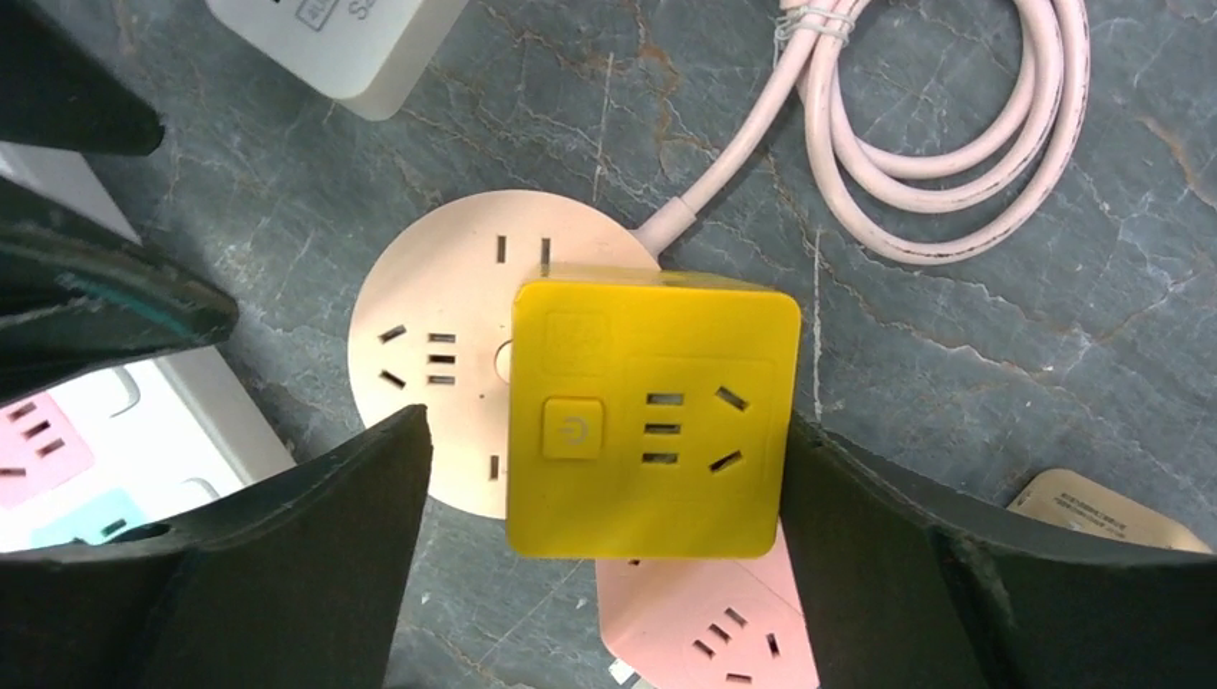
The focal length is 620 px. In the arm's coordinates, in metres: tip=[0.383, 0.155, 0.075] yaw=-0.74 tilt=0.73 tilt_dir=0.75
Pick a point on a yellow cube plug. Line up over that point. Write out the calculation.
Yellow cube plug: pixel (652, 352)
Spot straight below the gripper: (598, 416)
Offset right in the picture ~ 0.009 m
Offset up in the picture ~ 0.019 m
Picture right, in the arm's axes = (cos(yaw), sin(yaw)) = (cos(-0.74), sin(-0.74)) = (0.738, -0.674)
Picture up, in the arm's axes = (-sin(yaw), cos(yaw)) = (0.674, 0.738)
Move = offset right * picture right + offset up * picture up = 0.009 * (0.738, -0.674) + 0.019 * (0.674, 0.738) = (0.019, 0.008) m
Goal = tip + move = (0.383, 0.155) + (0.019, 0.008) = (0.402, 0.163) m
Length of the move = sqrt(0.019**2 + 0.008**2) = 0.021 m
Lined up to begin with (within 0.02 m)? 0.021 >= 0.02, so no
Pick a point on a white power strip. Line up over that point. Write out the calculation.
White power strip: pixel (162, 415)
Spot straight below the gripper: (598, 416)
Offset right in the picture ~ -0.126 m
Offset up in the picture ~ -0.008 m
Picture right, in the arm's axes = (cos(yaw), sin(yaw)) = (cos(-0.74), sin(-0.74)) = (0.738, -0.674)
Picture up, in the arm's axes = (-sin(yaw), cos(yaw)) = (0.674, 0.738)
Move = offset right * picture right + offset up * picture up = -0.126 * (0.738, -0.674) + (-0.008) * (0.674, 0.738) = (-0.098, 0.079) m
Goal = tip + move = (0.383, 0.155) + (-0.098, 0.079) = (0.285, 0.234) m
Length of the move = sqrt((-0.098)**2 + 0.079**2) = 0.126 m
Lined up to begin with (within 0.02 m)? 0.126 >= 0.02, so no
